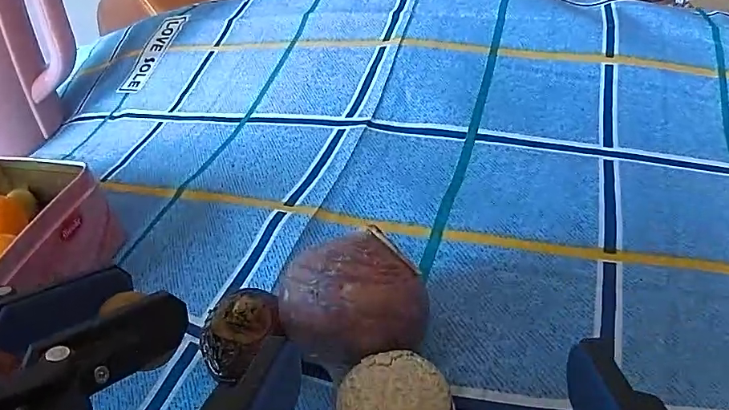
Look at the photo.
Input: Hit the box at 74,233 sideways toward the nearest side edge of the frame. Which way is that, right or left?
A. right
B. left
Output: B
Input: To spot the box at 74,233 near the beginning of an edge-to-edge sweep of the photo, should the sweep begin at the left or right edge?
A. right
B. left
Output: B
